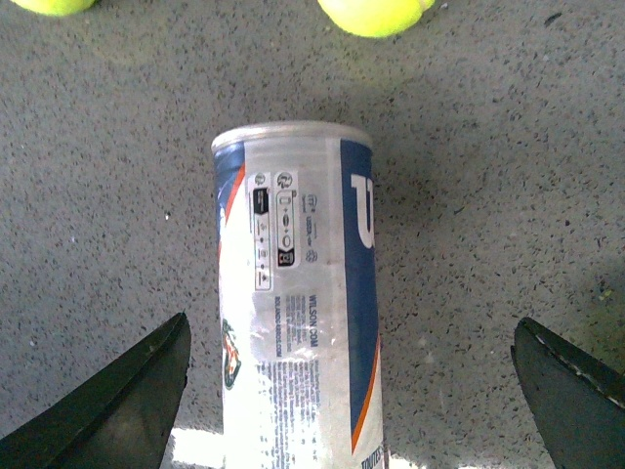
| the can sideways correction | left 14 millimetres |
| remaining TCP advance to the can | 40 millimetres |
